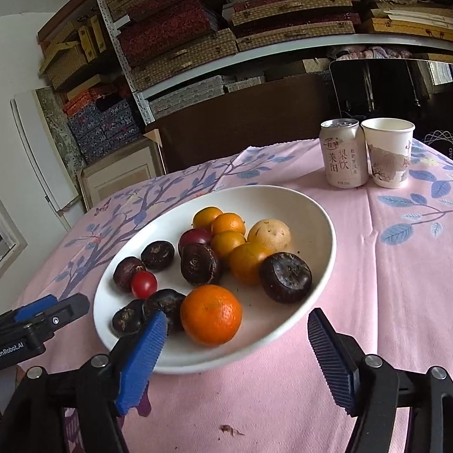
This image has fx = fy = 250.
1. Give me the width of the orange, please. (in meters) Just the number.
0.044
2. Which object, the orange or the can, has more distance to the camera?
can
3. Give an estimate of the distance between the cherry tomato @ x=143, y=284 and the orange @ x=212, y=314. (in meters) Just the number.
0.104
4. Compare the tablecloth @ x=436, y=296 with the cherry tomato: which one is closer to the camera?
tablecloth
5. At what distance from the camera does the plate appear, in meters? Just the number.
0.228
